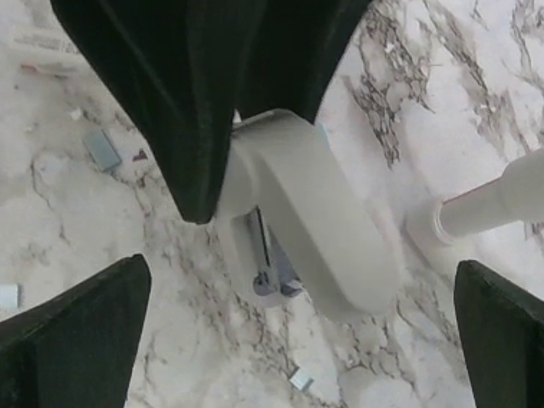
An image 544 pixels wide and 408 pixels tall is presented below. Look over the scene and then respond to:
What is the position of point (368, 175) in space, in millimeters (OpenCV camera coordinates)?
(68, -20, 392)

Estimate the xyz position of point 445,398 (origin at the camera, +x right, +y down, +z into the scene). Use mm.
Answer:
(119, 134, 377)

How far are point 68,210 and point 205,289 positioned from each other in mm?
94

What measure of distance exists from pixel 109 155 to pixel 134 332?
224 mm

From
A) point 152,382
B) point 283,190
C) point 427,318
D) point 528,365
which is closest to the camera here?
point 528,365

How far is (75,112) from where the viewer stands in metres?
0.35

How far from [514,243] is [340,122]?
160 mm

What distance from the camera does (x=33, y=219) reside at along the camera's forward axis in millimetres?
340

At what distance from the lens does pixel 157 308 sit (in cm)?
34.7

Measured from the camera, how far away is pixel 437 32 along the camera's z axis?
0.42 meters

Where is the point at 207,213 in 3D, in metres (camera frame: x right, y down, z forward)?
(-0.019, 0.003, 0.174)

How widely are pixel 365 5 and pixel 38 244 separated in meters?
0.26

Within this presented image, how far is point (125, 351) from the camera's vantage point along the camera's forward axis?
13.8 centimetres

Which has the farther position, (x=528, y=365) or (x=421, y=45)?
(x=421, y=45)

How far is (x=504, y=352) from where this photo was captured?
0.10 meters

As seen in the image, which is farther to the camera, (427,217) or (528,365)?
(427,217)

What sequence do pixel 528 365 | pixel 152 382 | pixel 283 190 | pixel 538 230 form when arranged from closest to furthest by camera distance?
pixel 528 365, pixel 283 190, pixel 152 382, pixel 538 230

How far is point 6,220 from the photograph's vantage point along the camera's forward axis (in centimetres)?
33.7

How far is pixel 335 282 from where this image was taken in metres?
0.15

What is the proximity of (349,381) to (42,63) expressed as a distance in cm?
27.8

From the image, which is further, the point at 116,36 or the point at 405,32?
the point at 405,32

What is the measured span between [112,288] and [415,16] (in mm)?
365

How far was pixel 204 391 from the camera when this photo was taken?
1.130 feet
